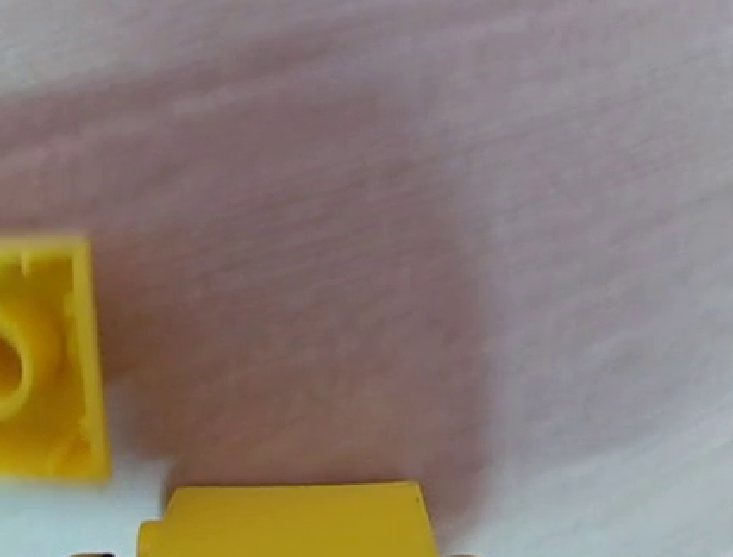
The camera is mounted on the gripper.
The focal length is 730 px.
> distance from camera to the point at [214, 152]? I need it in cm. Round it. Return JSON.
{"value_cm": 10}
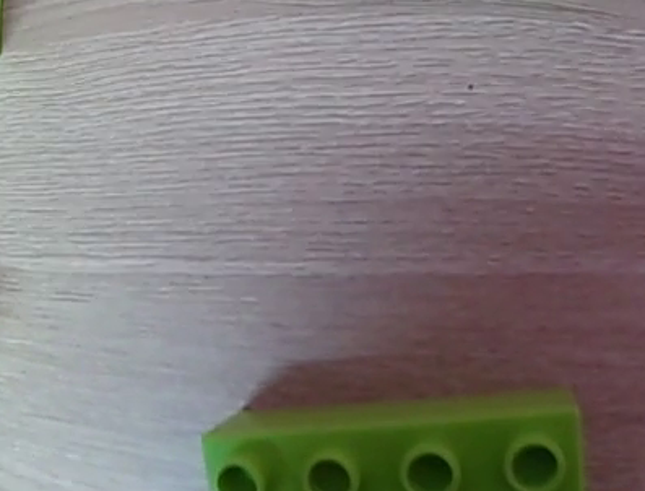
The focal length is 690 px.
> distance from camera to the point at [338, 77]? I need it in cm. Round it. Return JSON.
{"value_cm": 13}
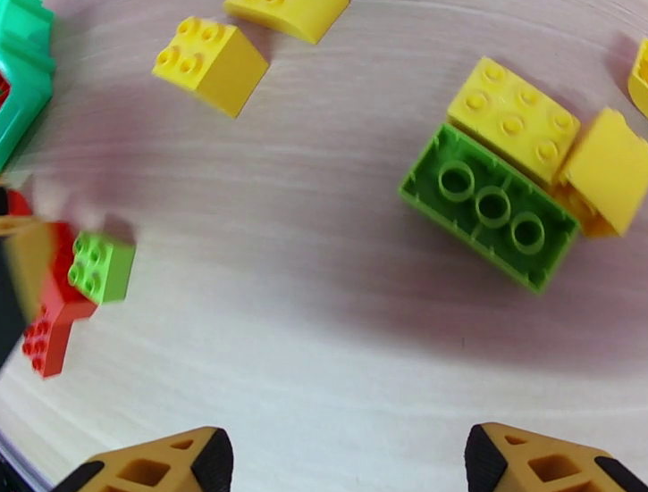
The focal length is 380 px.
> distance from camera to the point at [464, 265]? I need it in cm. Round it. Return JSON.
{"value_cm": 14}
